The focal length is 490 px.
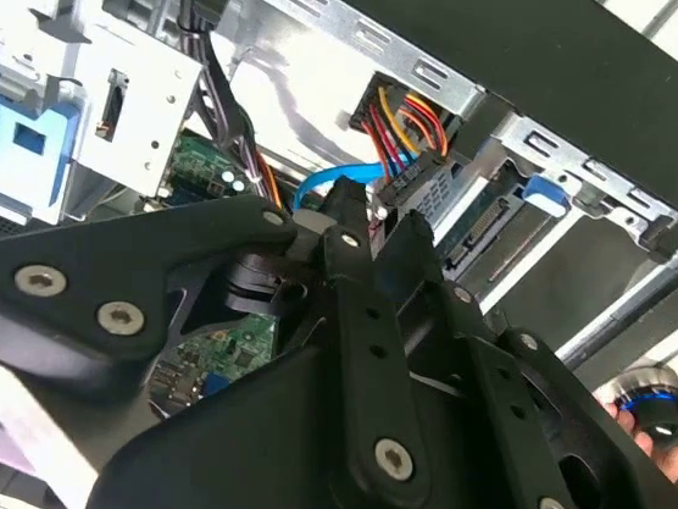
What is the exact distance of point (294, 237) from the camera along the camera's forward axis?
4.43 inches

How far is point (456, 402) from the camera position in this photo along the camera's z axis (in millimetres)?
89

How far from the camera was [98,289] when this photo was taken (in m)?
0.07

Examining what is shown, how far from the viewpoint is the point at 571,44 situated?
14.3 cm

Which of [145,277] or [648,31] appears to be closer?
[145,277]

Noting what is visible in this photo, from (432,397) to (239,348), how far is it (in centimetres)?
38.6

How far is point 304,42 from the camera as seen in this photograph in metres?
0.31

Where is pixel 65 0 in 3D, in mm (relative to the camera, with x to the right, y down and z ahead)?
(-90, -83, 157)

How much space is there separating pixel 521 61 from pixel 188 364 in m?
0.41

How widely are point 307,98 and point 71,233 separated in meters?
0.28

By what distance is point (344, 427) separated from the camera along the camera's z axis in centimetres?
6.5

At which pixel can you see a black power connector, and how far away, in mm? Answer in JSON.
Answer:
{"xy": [410, 177], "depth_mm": 160}

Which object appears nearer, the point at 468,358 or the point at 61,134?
the point at 468,358

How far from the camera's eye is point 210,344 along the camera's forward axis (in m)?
0.45

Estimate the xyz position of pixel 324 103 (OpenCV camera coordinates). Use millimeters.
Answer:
(-10, -105, 334)

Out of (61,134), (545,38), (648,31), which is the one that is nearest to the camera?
(545,38)

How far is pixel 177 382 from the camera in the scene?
1.511 feet

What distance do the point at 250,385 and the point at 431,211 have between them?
0.17m
